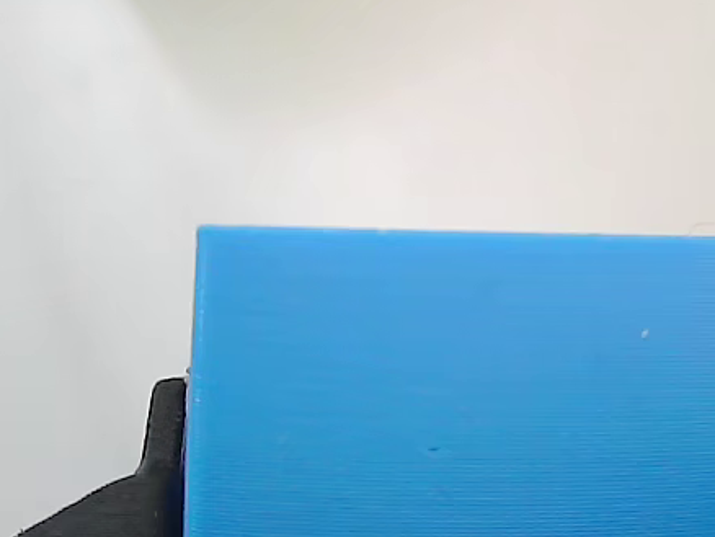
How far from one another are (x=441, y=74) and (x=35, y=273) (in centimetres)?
12.1

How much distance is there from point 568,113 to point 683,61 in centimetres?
4.1

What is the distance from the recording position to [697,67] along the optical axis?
30.7 centimetres

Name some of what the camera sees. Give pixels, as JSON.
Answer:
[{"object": "cube", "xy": [469, 420]}]

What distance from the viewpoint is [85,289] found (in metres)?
0.282

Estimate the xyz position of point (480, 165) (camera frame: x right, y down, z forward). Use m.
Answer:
(0.032, -0.027, 0.296)

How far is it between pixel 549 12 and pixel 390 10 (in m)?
0.045

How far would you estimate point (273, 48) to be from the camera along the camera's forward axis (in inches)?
11.86

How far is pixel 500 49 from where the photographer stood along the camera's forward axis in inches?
11.99

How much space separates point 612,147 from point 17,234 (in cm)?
16.1

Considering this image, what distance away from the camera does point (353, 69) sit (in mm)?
301

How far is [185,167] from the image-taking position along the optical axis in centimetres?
29.2

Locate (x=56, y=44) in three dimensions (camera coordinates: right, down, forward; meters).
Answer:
(-0.083, -0.062, 0.299)

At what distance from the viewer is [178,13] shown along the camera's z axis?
0.303 meters

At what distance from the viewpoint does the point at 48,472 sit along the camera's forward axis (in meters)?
0.269
